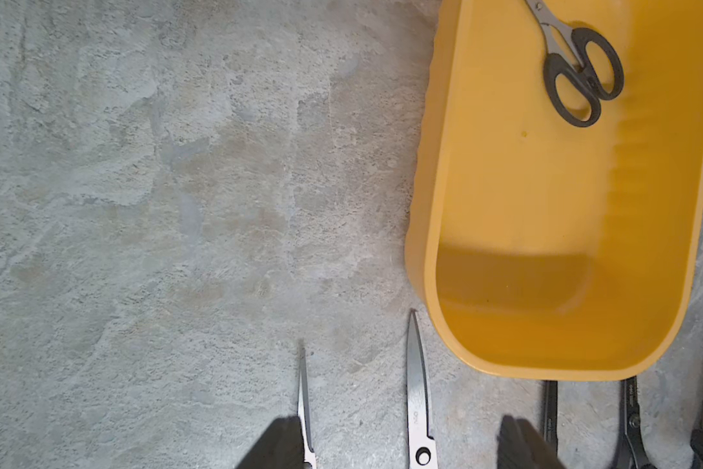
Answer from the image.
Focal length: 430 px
1. Find: distance between gripper tips and the yellow box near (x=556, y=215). Use inches. Round it. Number only.
8
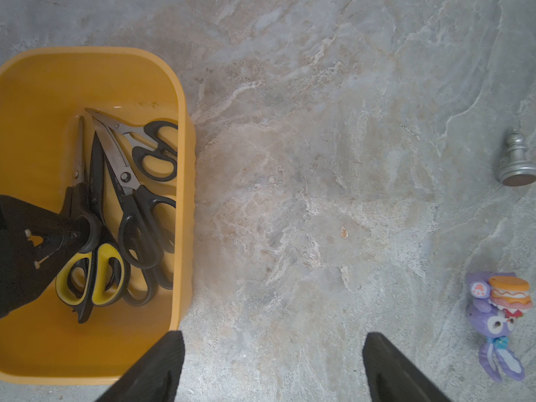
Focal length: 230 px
2. Find: distance between gripper tips and the purple plush bunny. Use inches. Round it. Number only.
9
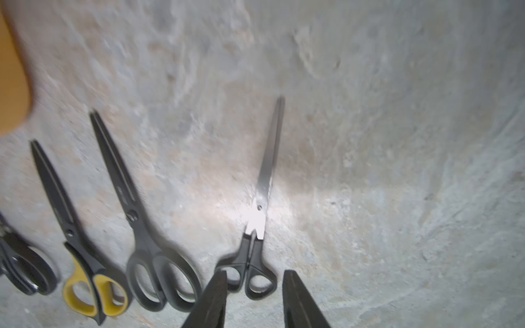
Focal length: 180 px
3. Find: distance between gripper tips and the large all-black scissors near (x=154, y=256). Use inches. Round it. Number only.
4
